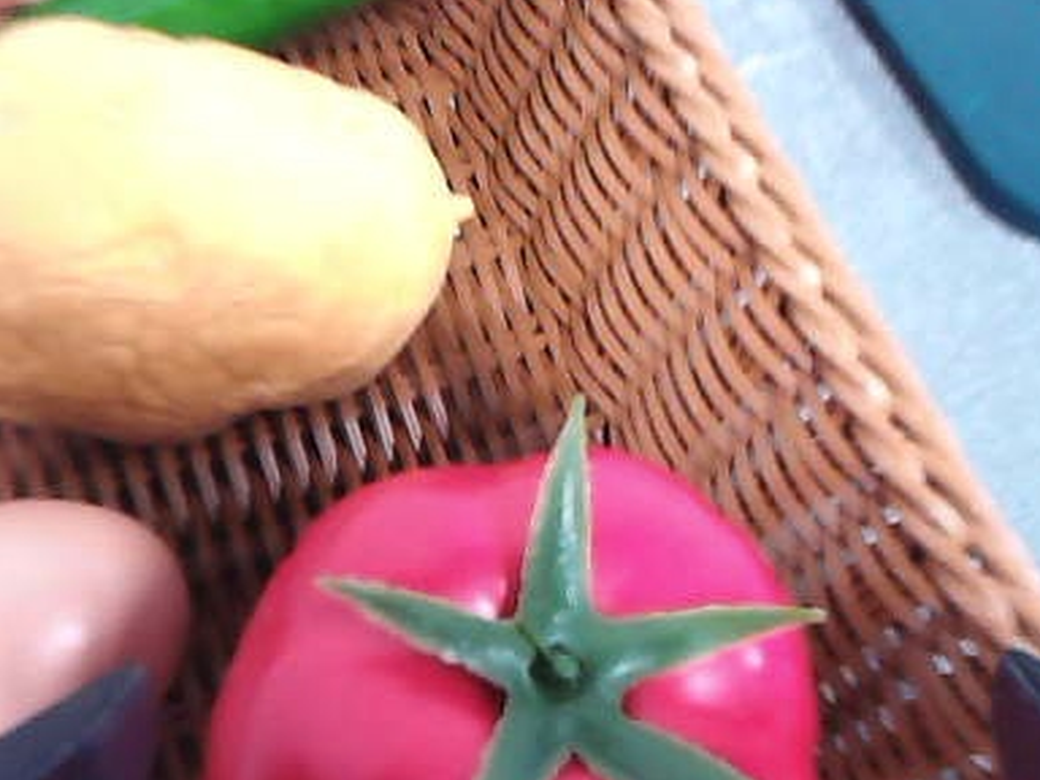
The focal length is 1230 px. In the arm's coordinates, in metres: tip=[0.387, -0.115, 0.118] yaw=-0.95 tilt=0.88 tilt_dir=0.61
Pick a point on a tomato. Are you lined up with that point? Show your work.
Tomato: at (518, 751)
Where the gripper would land, going straight down: (587, 731)
Offset right in the picture ~ -0.007 m
Offset up in the picture ~ -0.003 m
Picture right, in the arm's axes = (cos(yaw), sin(yaw)) = (cos(-0.95), sin(-0.95)) = (0.582, -0.813)
Picture up, in the arm's axes = (-sin(yaw), cos(yaw)) = (0.813, 0.582)
Move = offset right * picture right + offset up * picture up = -0.007 * (0.582, -0.813) + (-0.003) * (0.813, 0.582) = (-0.007, 0.004) m
New position = tip + move = (0.387, -0.115) + (-0.007, 0.004) = (0.380, -0.111) m
Distance to move = sqrt((-0.007)**2 + 0.004**2) = 0.008 m
Lined up (within 0.02 m)? 0.008 < 0.02, so yes
